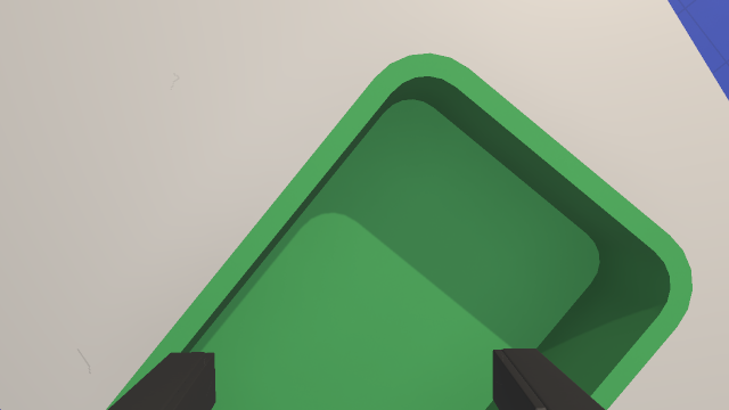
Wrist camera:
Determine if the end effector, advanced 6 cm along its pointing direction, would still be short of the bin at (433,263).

yep

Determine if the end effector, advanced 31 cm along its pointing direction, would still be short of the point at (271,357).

nope

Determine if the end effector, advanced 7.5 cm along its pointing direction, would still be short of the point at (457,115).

yep

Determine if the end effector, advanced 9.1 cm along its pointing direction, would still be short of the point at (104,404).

yep

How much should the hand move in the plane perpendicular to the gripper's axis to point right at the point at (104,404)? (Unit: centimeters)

11.6 to the left and 6.5 down

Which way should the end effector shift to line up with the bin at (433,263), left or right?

right

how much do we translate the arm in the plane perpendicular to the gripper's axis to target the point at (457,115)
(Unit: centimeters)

4.3 to the right and 6.7 up

